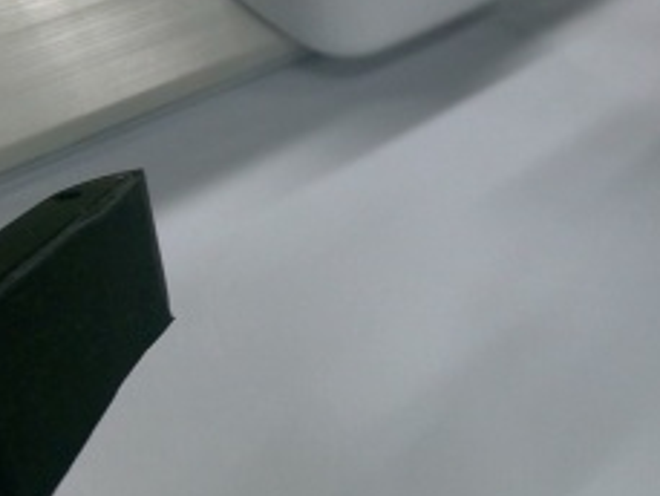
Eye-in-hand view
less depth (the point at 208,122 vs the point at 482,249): The point at 482,249
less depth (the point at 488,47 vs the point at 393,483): The point at 393,483
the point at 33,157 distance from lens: 0.224m
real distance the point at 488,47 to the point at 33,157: 0.189m
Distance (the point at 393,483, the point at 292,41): 0.175m
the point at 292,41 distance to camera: 0.256m
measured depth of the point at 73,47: 0.255m
